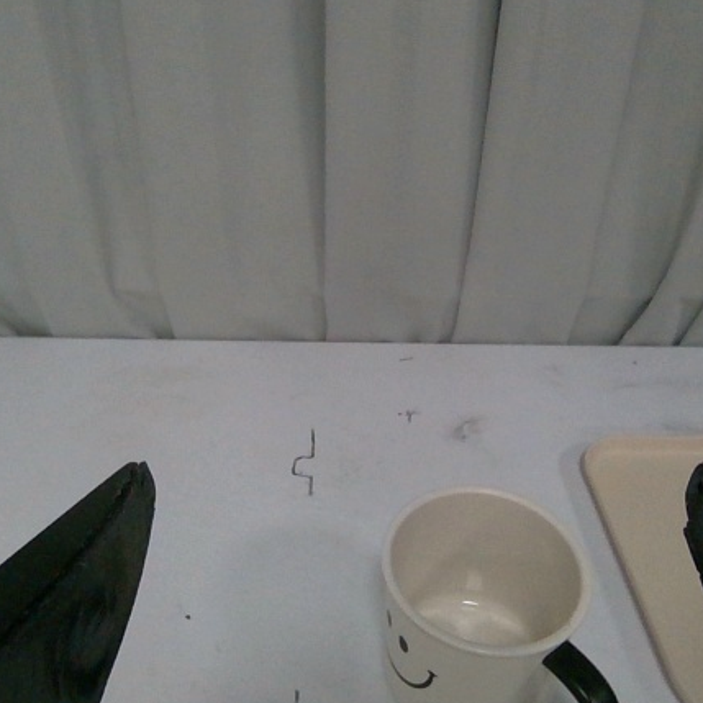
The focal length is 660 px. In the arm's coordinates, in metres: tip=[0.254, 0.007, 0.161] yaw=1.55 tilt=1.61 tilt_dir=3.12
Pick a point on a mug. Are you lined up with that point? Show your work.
Mug: pixel (480, 602)
Going straight down, the gripper lands: below the image
Error right in the image ≈ 0.074 m
Error up in the image ≈ 0.182 m
Image right, in the arm's axes = (cos(yaw), sin(yaw)) = (cos(1.55), sin(1.55)) = (0.021, 1.000)
Image up, in the arm's axes = (-sin(yaw), cos(yaw)) = (-1.000, 0.021)
Move = error right × image right + error up × image up = 0.074 × (0.021, 1.000) + 0.182 × (-1.000, 0.021) = (-0.180, 0.078) m
Goal = tip + move = (0.254, 0.007) + (-0.180, 0.078) = (0.074, 0.085) m
Length of the move = √((-0.180)² + 0.078²) = 0.196 m
Lined up (within 0.02 m)? 0.196 ≥ 0.02, so no
